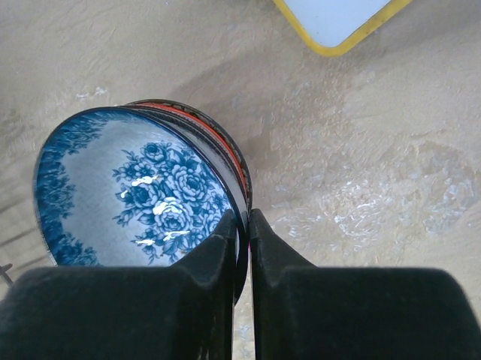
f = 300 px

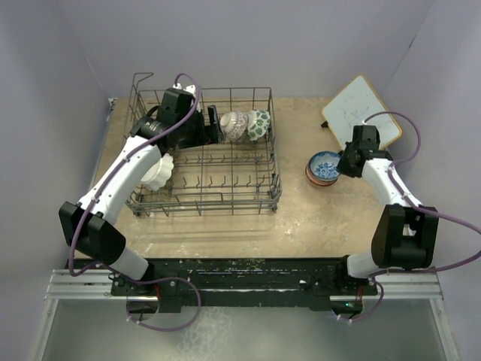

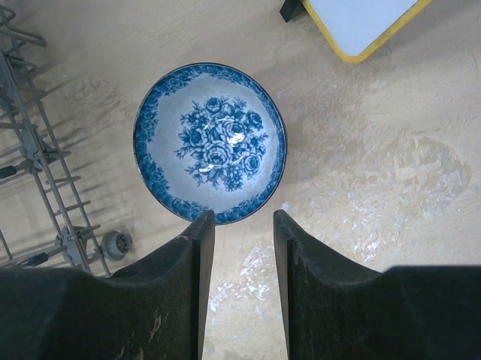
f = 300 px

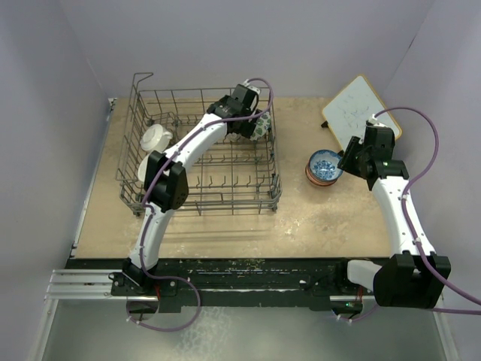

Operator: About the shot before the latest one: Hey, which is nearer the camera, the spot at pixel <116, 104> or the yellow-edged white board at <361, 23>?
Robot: the yellow-edged white board at <361, 23>
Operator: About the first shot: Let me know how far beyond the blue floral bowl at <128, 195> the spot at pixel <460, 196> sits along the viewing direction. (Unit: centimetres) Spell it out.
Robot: five centimetres
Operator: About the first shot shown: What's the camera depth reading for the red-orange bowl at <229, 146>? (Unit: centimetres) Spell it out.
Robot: sixteen centimetres
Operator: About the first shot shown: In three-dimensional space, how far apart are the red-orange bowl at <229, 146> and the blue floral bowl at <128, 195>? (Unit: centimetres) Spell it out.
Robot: seven centimetres
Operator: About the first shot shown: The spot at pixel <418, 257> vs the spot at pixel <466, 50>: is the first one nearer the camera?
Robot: no
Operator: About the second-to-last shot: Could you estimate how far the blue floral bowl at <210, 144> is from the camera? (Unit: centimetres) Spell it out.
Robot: twenty-six centimetres
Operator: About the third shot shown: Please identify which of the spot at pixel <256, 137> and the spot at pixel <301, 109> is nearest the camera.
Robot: the spot at pixel <256, 137>
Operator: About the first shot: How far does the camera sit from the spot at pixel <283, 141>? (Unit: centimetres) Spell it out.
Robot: twenty-three centimetres
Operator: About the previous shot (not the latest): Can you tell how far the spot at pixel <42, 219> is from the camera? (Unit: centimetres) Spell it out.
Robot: thirty-nine centimetres
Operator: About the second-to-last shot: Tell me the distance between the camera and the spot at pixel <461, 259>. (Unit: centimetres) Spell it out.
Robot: twenty-eight centimetres
